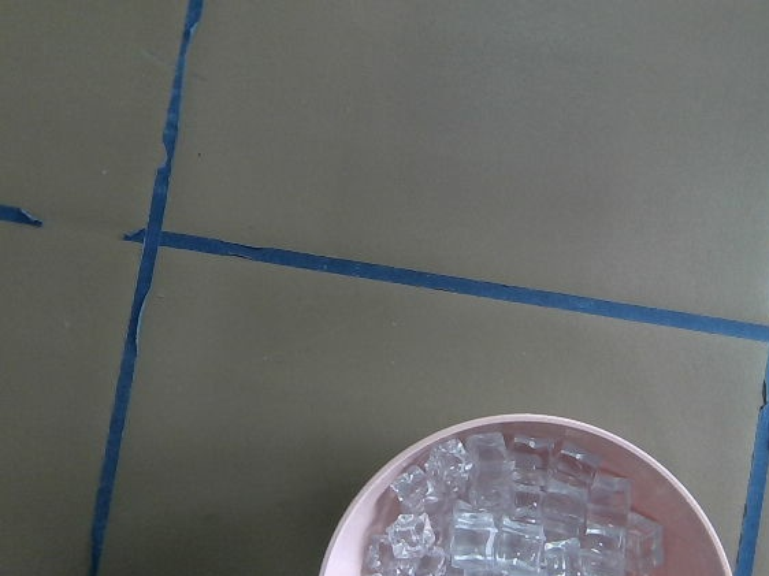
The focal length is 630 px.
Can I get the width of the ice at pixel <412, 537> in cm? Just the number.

2.6

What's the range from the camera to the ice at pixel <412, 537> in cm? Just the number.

34.6

